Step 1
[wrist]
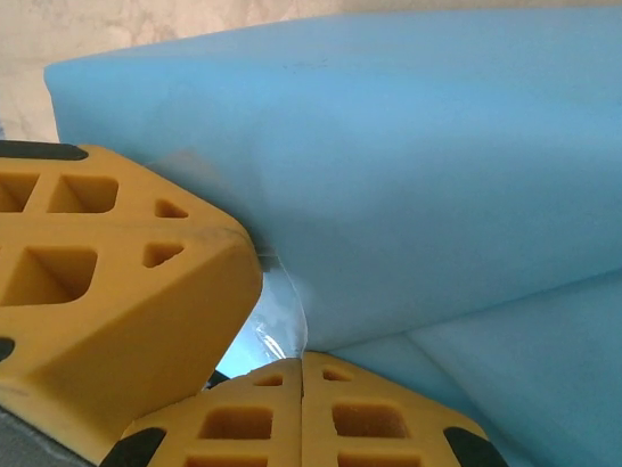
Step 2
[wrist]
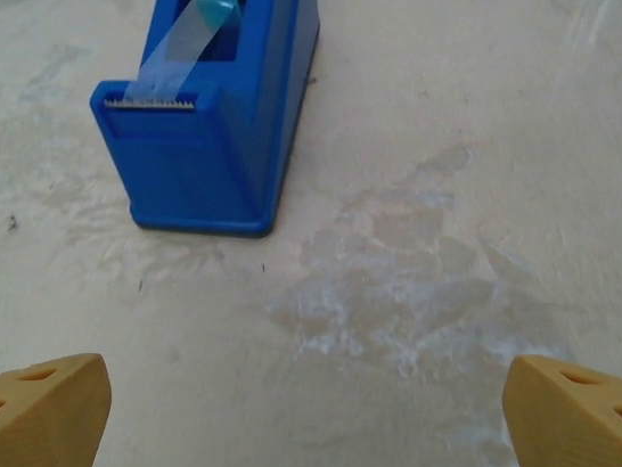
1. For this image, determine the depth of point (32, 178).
8.6 inches
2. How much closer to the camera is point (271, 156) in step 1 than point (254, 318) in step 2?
3.8 inches
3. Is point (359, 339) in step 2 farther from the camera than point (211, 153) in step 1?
yep
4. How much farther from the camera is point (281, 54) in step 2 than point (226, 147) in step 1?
4.4 inches
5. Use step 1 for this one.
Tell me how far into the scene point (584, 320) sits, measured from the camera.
2.3 inches
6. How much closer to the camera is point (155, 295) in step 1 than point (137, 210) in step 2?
4.8 inches
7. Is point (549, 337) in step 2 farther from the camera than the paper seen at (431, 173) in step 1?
yep
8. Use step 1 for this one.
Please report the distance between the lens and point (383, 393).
3.0 inches
